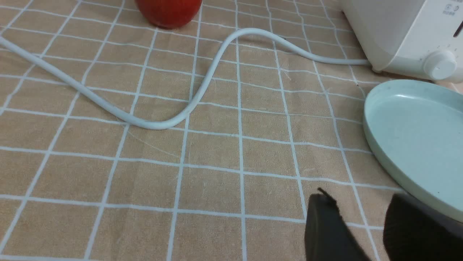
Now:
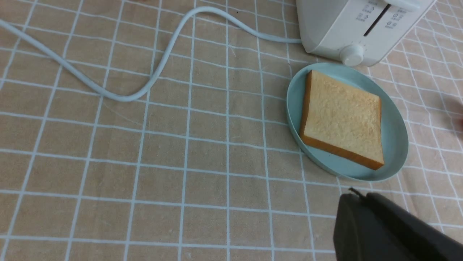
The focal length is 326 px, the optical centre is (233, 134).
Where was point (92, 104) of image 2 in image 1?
[114, 134]
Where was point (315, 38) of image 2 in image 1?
[390, 49]
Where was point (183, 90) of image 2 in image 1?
[231, 116]
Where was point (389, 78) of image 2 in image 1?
out of view
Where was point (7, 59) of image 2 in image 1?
[13, 86]
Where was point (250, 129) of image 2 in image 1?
[326, 161]
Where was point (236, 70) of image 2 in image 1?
[293, 93]
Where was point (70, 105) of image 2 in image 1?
[85, 135]
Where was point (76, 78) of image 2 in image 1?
[96, 105]
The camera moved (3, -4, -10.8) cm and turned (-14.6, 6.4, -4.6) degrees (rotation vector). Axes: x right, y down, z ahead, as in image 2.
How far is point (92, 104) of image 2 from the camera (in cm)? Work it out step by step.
Same point in image 1: (114, 134)
Lens distortion: small
Without the rotation = (114, 134) rotated by (14.6, -6.4, 4.6) degrees = (69, 35)
Shift in y = 35 - 104 = -69 px
Pixels from centre = 35 - 134 = -99 px
Depth = (focal length * move down - pixels from centre * move ahead) / shift = (326 * (-4) - (-99) * (-10.8)) / (-69) = (-1304 - 1069.2) / (-69) = -2373.2 / (-69) = 34.4 cm
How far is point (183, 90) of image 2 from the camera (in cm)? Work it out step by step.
Same point in image 1: (231, 116)
Lens distortion: small
Without the rotation = (231, 116) rotated by (14.6, -6.4, 4.6) degrees = (198, 28)
Shift in y = 28 - 90 = -62 px
Pixels from centre = 28 - 134 = -106 px
Depth = (focal length * move down - pixels from centre * move ahead) / shift = (326 * (-4) - (-106) * (-10.8)) / (-62) = (-1304 - 1144.8) / (-62) = -2448.8 / (-62) = 39.5 cm
